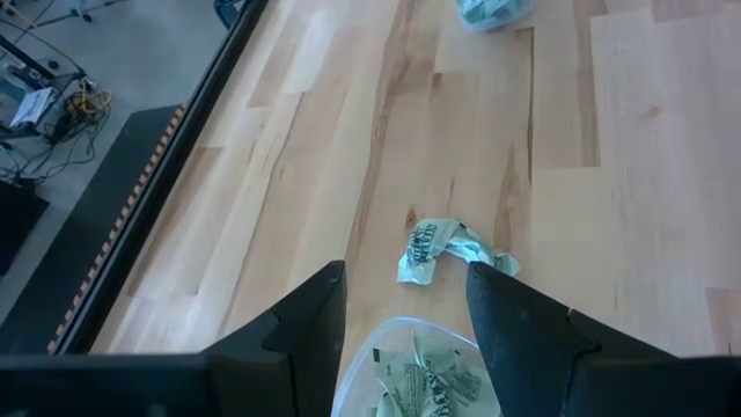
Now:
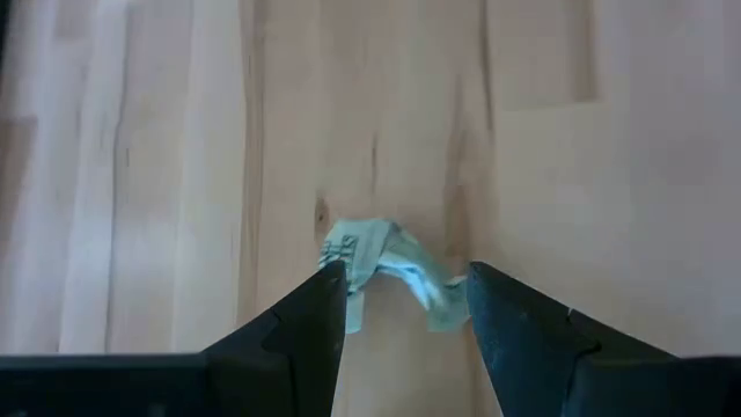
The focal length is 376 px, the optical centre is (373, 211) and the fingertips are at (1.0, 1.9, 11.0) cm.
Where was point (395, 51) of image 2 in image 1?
[472, 130]
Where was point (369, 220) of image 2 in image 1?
[446, 219]
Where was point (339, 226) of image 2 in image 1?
[425, 220]
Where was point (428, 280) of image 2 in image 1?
[482, 252]
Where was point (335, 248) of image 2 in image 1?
[421, 230]
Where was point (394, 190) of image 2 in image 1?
[463, 207]
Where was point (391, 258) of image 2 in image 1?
[459, 240]
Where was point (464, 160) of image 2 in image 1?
[511, 194]
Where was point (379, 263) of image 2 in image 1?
[449, 242]
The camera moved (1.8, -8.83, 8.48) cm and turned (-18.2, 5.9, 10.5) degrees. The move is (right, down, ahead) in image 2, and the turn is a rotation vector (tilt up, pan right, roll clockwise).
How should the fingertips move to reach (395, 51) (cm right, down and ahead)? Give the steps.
In image 1: (472, 130)
Lens distortion: small
Corrected for the turn = (472, 130) rotated by (18.2, -5.9, -10.5) degrees = (412, -21)
Parallax in y = -21 - 51 = -72 px
Pixels from centre = -21 - 211 = -232 px
Depth = (focal length · move down - pixels from centre · move ahead) / parallax = (376 · (-8.83) - (-232) · 8.48) / (-72) = (-3320.08 - (-1967.36)) / (-72) = -1352.72 / (-72) = 18.8 cm
Right of the camera = (x - centre x) · depth / focal length = (395 - 373) · 18.8 / 376 = 1.1 cm
Down from the camera = (y - centre y) · depth / focal length = (51 - 211) · 18.8 / 376 = -8.0 cm
From the fingertips = (right, down, depth) - fingertips = (1.1, -8.0, 18.8) - (1.0, 1.9, 11.0) = (0.1, -9.9, 7.8) cm
Between the fingers? no
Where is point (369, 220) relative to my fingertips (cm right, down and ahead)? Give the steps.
In image 1: (446, 219)
Lens distortion: small
Corrected for the turn = (446, 219) rotated by (18.2, -5.9, -10.5) degrees = (398, 87)
Parallax in y = 87 - 220 = -133 px
Pixels from centre = 87 - 211 = -124 px
Depth = (focal length · move down - pixels from centre · move ahead) / parallax = (376 · (-8.83) - (-124) · 8.48) / (-133) = (-3320.08 - (-1051.52)) / (-133) = -2268.56 / (-133) = 17.1 cm
Right of the camera = (x - centre x) · depth / focal length = (369 - 373) · 17.1 / 376 = -0.2 cm
Down from the camera = (y - centre y) · depth / focal length = (220 - 211) · 17.1 / 376 = 0.4 cm
From the fingertips = (right, down, depth) - fingertips = (-0.2, 0.4, 17.1) - (1.0, 1.9, 11.0) = (-1.2, -1.5, 6.1) cm
Between the fingers? no
